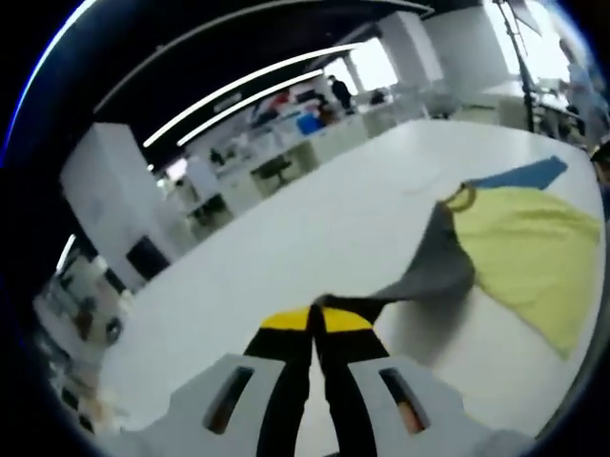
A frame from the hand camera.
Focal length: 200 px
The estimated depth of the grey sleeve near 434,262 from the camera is 30 cm.
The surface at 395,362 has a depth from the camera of 6 cm.
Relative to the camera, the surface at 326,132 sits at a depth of 221 cm.
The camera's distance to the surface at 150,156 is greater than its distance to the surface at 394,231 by 400 cm.
